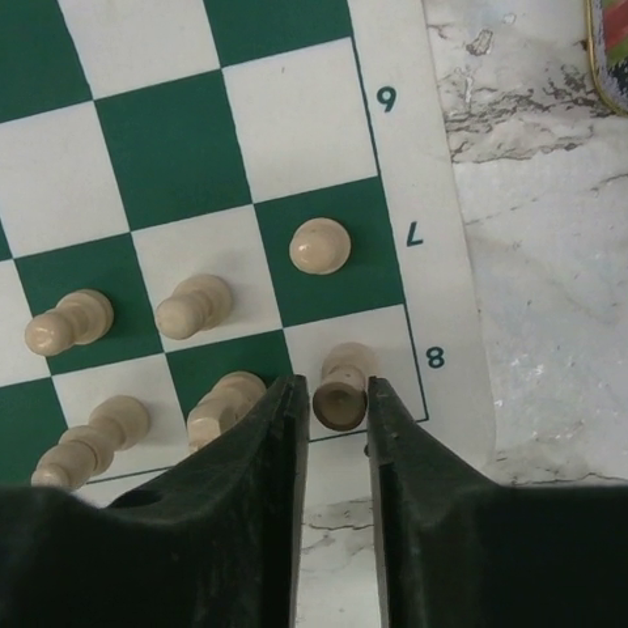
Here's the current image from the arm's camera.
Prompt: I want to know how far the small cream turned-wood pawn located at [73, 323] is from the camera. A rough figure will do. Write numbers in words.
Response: fifteen centimetres

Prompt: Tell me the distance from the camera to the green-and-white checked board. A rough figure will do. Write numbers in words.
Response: sixteen centimetres

